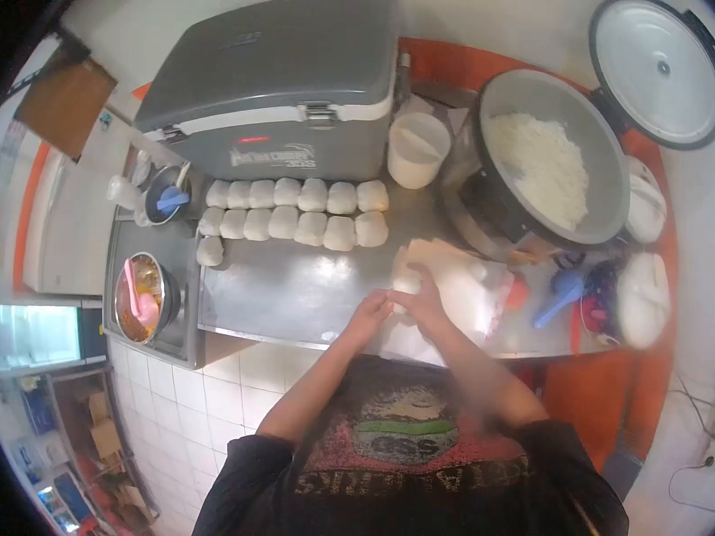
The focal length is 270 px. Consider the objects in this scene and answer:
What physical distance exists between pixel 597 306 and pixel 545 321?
0.539 ft

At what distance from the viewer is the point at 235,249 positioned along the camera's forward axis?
0.69 m

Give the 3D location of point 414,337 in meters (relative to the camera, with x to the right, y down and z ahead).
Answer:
(0.134, 0.166, 0.627)

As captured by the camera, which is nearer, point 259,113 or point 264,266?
point 259,113

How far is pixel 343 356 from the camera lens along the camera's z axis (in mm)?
470

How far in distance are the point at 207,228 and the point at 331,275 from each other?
388mm

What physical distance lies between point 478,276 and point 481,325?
123 millimetres

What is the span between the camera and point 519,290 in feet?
2.02

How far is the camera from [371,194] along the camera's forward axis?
653mm

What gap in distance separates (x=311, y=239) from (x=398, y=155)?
0.28 m

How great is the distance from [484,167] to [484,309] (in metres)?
0.38

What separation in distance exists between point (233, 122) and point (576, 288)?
0.91 meters

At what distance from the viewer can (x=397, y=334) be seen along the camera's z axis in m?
0.61

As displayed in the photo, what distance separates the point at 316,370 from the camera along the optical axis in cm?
45.2

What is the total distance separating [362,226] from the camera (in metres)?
0.65

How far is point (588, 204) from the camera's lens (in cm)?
44.0

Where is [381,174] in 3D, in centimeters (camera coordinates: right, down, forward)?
(5.7, -23.3, 65.5)

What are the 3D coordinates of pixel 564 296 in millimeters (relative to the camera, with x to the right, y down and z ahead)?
(579, 80, 606)

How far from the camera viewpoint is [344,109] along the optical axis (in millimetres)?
344
